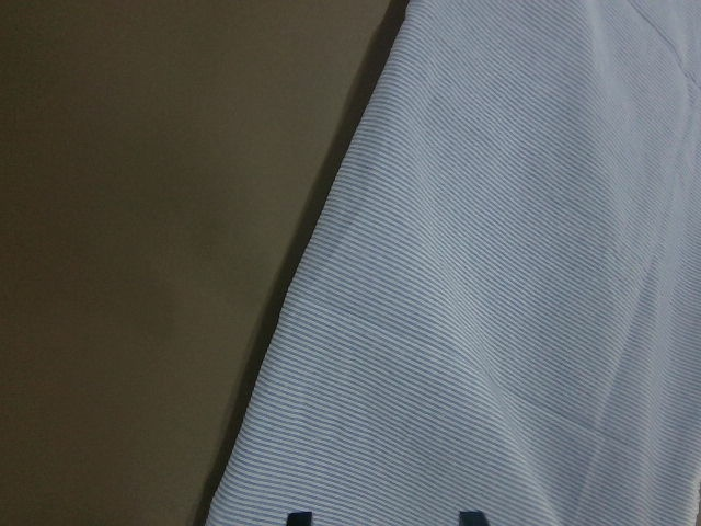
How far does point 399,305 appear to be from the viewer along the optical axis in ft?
0.892

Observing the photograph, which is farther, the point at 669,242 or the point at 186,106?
the point at 669,242

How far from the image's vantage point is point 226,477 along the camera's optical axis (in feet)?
0.806

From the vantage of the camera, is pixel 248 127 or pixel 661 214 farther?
pixel 661 214

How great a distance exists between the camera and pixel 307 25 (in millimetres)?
254

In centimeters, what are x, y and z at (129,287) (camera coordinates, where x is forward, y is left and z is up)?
(22.8, 9.9, -1.0)

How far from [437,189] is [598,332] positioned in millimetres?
155

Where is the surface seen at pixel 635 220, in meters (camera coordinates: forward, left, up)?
(0.348, -0.195, 0.031)

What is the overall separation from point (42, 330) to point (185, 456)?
8.6 centimetres

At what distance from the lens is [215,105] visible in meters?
0.238

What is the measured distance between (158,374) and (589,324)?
0.267 metres

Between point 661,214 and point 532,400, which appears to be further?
point 661,214

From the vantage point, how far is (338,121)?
0.863 feet

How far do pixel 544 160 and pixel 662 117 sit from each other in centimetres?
11.0

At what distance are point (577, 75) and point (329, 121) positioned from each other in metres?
0.172

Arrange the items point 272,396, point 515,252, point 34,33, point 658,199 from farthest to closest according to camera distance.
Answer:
point 658,199
point 515,252
point 272,396
point 34,33

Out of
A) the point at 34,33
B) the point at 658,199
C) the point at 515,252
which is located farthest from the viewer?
the point at 658,199

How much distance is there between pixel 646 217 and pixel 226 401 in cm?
30.2

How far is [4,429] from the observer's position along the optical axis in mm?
212

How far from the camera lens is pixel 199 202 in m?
0.238

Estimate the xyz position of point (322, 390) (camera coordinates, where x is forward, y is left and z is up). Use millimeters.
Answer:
(262, 15, -64)

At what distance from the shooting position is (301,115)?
25.5cm

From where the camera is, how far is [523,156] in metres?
0.309
